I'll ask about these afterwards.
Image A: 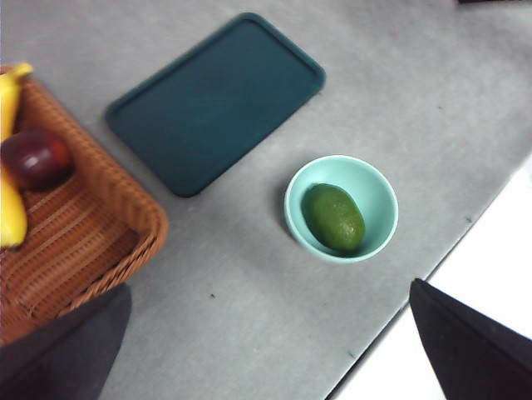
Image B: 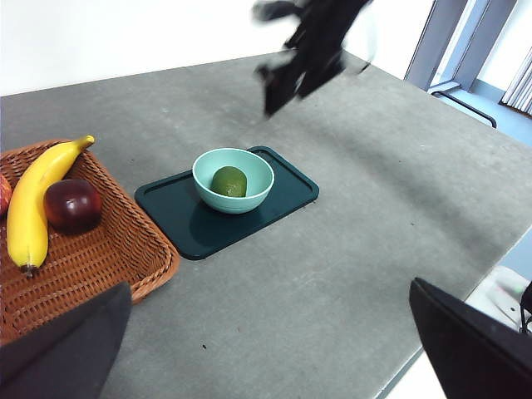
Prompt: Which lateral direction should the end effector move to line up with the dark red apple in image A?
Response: left

